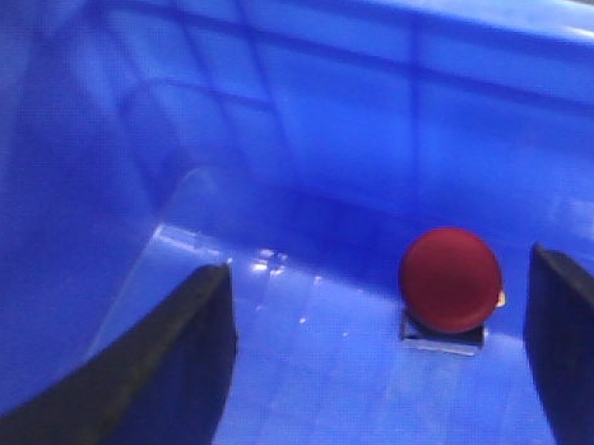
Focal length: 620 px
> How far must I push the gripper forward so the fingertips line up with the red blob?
Around 0.093 meters.
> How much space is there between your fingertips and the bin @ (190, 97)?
Around 0.188 meters.
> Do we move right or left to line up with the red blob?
Right.
